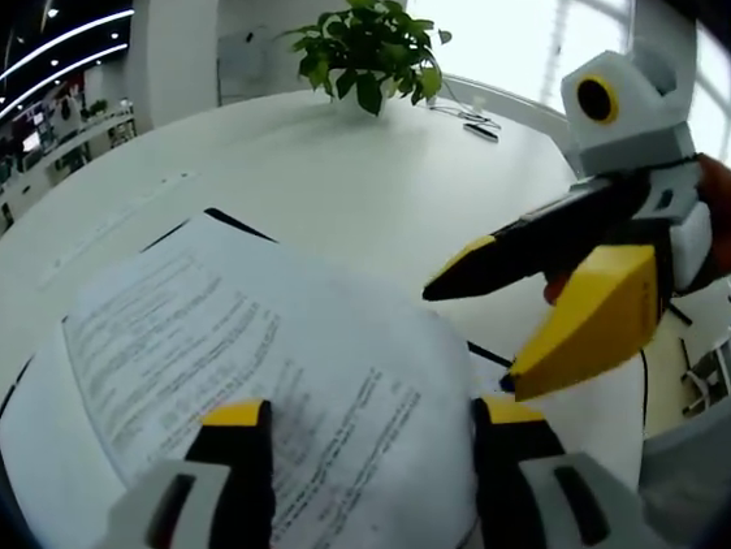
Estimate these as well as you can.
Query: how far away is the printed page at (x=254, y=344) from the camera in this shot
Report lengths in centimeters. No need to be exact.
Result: Maybe 14 cm.
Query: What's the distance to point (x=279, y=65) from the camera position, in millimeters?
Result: Roughly 2077 mm.
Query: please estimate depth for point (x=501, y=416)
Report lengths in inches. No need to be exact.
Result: About 3 in.
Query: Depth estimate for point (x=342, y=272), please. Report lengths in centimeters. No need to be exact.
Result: 20 cm.
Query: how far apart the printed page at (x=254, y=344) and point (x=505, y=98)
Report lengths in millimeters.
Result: Around 2249 mm, point to point.
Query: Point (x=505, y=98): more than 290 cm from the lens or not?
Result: No
